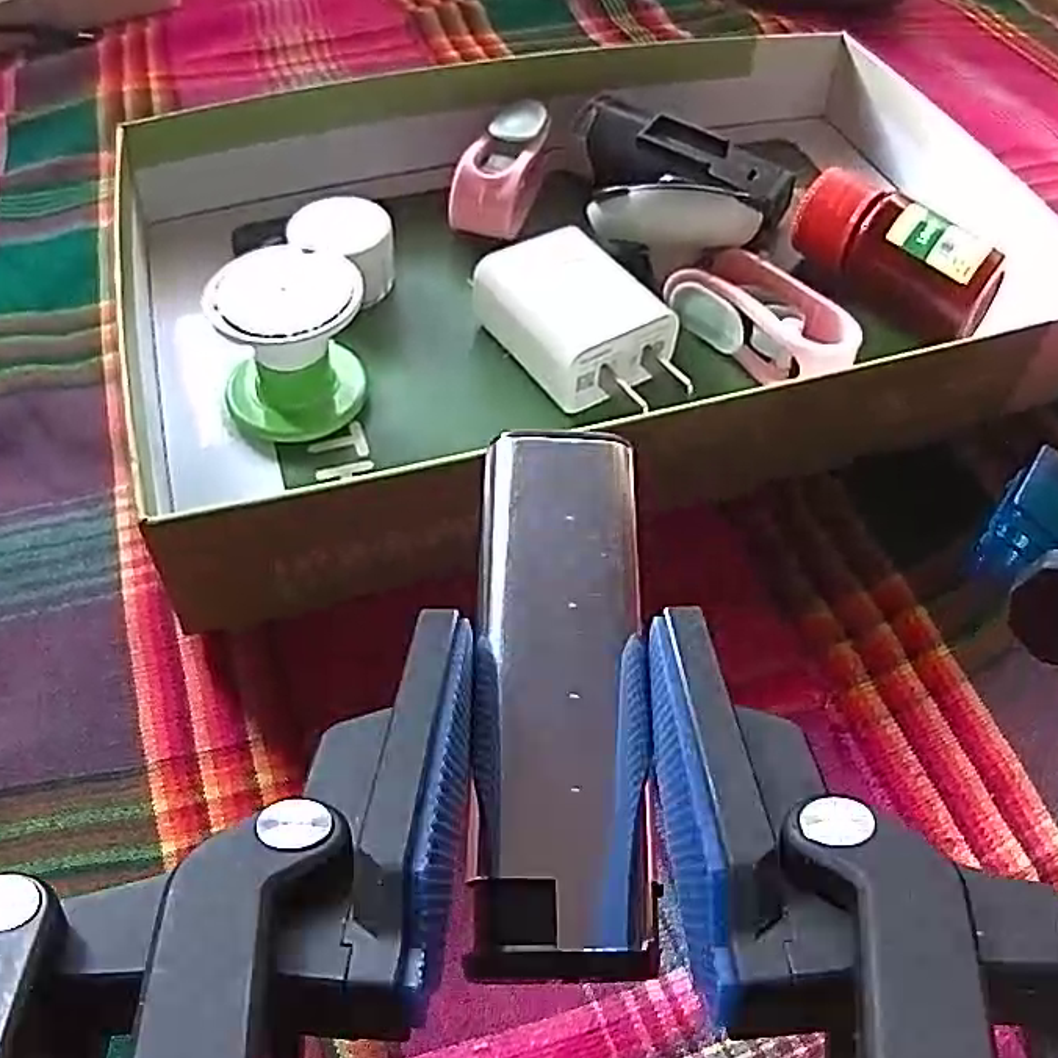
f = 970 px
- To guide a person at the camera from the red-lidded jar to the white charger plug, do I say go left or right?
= left
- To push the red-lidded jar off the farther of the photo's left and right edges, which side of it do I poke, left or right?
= right
